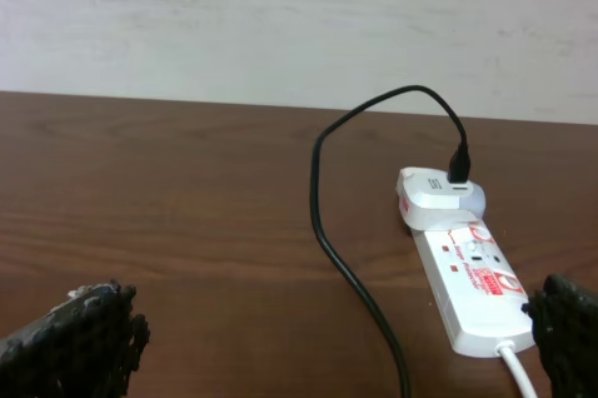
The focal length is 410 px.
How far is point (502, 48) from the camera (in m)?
0.594
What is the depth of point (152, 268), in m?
0.326
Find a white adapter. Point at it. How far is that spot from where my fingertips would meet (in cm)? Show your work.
Where the fingertips would meet: at (321, 320), depth ≈ 9.5 cm
White adapter: at (478, 290), depth ≈ 29.5 cm
Ahead = object depth - fingertip depth = 29.5 - 9.5 = 20.0 cm
Right of the fingertips ≈ 11.4 cm
Down from the fingertips ≈ 5.3 cm
Straight-line distance = sqrt(ahead^2 + right^2 + down^2) = sqrt(20.0^2 + 11.4^2 + 5.3^2) = 23.6 cm
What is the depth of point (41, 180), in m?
0.420
